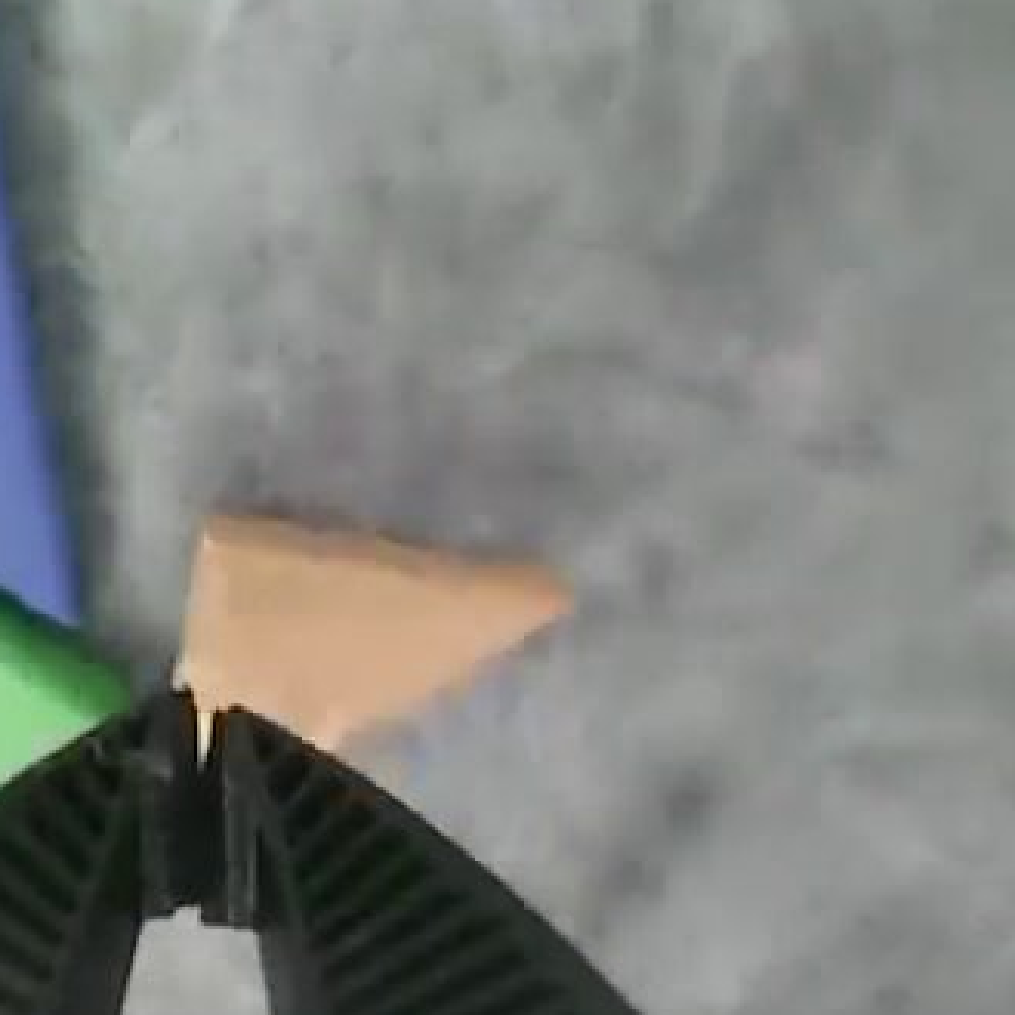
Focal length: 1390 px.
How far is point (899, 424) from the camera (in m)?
0.125
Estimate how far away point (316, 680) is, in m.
0.128
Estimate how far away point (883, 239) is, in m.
0.119
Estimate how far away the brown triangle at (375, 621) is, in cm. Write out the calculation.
True size ≈ 1.8 cm
Edges: (355, 733), (390, 541)
Size in the image = sqrt((390 - 355)^2 + (733 - 541)^2) = 195 px
Depth = focal length * true size / size in the image = 1390 * 1.8 / 195 = 12.8 cm
